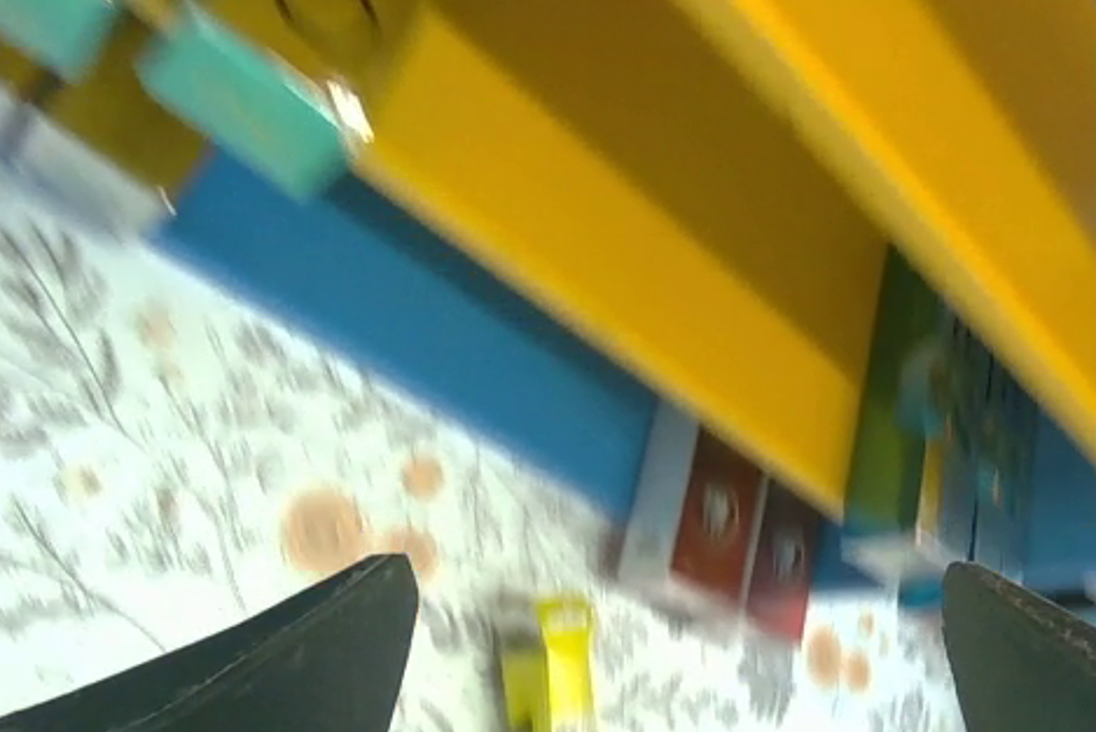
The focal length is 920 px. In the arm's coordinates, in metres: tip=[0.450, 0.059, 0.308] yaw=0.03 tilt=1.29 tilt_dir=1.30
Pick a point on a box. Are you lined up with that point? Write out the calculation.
Box: pixel (697, 503)
Where the gripper would land, going straight down: (137, 665)
Error right in the image ≈ 0.242 m
Error up in the image ≈ 0.097 m
Image right, in the arm's axes = (cos(yaw), sin(yaw)) = (cos(0.03), sin(0.03)) = (1.000, 0.030)
Image up, in the arm's axes = (-sin(yaw), cos(yaw)) = (-0.030, 1.000)
Move = error right × image right + error up × image up = 0.242 × (1.000, 0.030) + 0.097 × (-0.030, 1.000) = (0.239, 0.104) m
Goal = tip + move = (0.450, 0.059) + (0.239, 0.104) = (0.689, 0.163) m
Distance to move = √(0.239² + 0.104²) = 0.261 m
Lined up (within 0.02 m)? 0.261 ≥ 0.02, so no
